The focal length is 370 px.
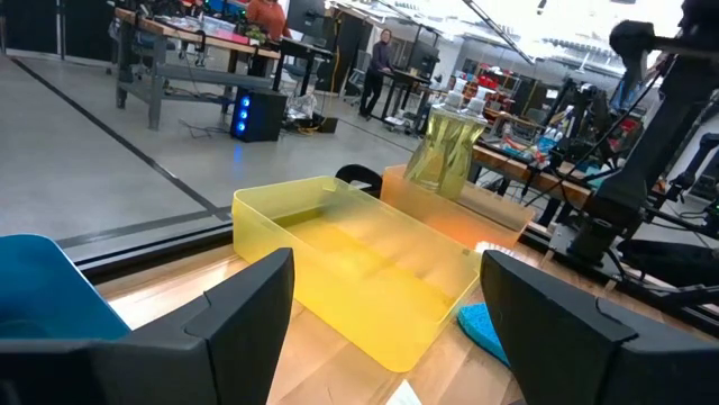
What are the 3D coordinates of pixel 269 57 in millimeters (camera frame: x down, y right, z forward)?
(-1428, -899, 3507)

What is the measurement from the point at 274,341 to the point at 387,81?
5110mm

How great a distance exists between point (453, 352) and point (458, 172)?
0.392 meters

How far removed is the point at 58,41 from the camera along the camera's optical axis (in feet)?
11.614

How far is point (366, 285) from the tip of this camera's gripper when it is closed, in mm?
326

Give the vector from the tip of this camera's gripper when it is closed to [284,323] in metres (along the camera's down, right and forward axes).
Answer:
(0.012, -0.030, -0.015)

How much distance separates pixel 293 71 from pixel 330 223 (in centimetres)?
417.0

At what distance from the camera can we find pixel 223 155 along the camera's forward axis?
295.3cm

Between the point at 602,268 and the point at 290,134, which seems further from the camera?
the point at 290,134

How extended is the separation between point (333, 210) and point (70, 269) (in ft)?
1.113

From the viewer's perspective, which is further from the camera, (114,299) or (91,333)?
(114,299)

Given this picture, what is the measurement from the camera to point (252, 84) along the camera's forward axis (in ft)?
11.302

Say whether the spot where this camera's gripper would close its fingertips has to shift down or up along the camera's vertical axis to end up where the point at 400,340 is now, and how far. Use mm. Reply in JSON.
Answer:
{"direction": "down", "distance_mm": 91}

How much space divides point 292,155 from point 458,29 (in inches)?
110.03

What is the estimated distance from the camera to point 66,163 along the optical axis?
2125 millimetres

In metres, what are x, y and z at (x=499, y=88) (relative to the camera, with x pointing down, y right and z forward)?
(-1.457, 1.706, 4.504)

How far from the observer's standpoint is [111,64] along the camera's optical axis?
12.503 feet

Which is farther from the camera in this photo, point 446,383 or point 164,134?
point 164,134

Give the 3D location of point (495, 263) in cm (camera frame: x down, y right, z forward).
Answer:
(1.6, 3.6, 9.8)

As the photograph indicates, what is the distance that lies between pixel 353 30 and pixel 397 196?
175.23 inches

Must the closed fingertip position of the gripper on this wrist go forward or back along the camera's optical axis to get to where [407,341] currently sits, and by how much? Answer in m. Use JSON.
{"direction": "forward", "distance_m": 0.185}

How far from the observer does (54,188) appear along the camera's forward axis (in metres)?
1.863

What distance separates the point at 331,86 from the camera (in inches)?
181.58

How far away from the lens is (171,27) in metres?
2.774

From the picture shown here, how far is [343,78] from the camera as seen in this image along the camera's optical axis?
476.4 cm

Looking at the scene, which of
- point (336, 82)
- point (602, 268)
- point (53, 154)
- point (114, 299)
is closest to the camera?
point (114, 299)

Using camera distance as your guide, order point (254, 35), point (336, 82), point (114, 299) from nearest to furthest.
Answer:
point (114, 299) < point (254, 35) < point (336, 82)
